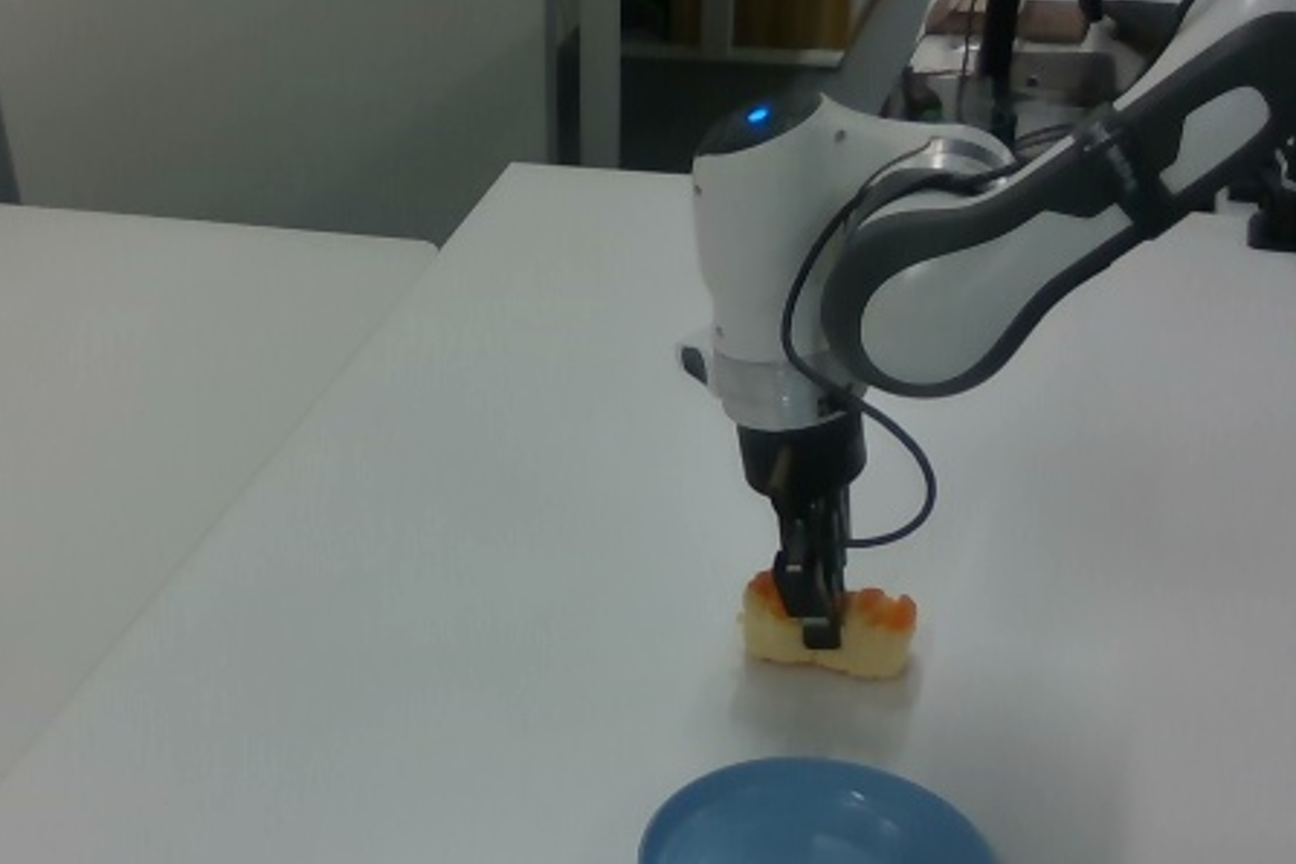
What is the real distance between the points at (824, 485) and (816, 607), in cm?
8.6
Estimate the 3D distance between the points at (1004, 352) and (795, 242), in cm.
13.5
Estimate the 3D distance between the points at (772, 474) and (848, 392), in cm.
6.8
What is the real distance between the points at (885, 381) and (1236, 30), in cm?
22.3
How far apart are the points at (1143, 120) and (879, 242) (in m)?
0.130
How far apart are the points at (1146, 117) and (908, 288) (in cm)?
12.9
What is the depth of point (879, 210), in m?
0.917
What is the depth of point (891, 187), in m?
0.931
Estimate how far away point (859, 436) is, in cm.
107.1
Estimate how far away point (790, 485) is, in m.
1.071
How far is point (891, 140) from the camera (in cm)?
95.3
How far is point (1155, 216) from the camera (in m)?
0.846
